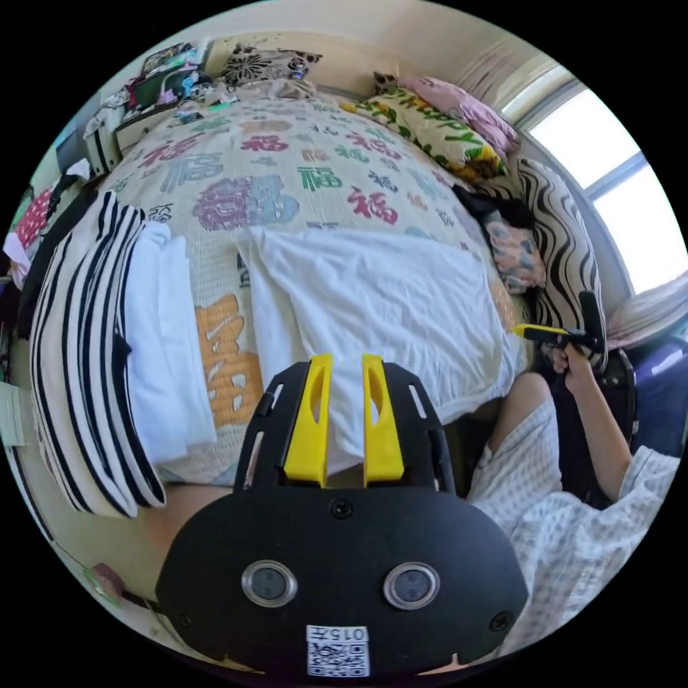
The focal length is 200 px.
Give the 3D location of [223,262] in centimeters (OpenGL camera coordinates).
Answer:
(-18.2, 12.9, -24.6)

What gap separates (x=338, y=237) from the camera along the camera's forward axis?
0.318 metres

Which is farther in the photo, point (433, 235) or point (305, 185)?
point (433, 235)

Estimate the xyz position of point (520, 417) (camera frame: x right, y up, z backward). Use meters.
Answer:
(0.420, -0.162, -0.367)

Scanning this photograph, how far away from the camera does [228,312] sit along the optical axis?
0.235m

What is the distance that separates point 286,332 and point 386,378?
0.607ft

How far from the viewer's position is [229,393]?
21.4cm

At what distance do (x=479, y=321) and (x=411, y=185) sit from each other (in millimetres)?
446

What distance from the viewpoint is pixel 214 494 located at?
0.174 metres

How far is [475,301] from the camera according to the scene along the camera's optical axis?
1.308 ft

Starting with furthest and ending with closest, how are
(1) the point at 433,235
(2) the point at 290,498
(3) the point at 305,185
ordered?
(1) the point at 433,235
(3) the point at 305,185
(2) the point at 290,498

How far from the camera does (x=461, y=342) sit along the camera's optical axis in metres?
0.353

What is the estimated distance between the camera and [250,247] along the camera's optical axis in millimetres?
257

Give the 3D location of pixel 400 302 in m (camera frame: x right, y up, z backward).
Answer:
(0.087, 0.080, -0.321)

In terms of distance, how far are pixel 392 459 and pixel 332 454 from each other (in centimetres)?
21.4

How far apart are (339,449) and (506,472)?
342 millimetres

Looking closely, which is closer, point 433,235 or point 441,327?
point 441,327

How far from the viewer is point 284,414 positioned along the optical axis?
0.264 feet

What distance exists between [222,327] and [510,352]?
633 mm

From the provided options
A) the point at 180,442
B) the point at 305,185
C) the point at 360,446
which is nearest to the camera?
the point at 180,442

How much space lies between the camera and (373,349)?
0.281 m

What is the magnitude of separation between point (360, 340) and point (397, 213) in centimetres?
33.9
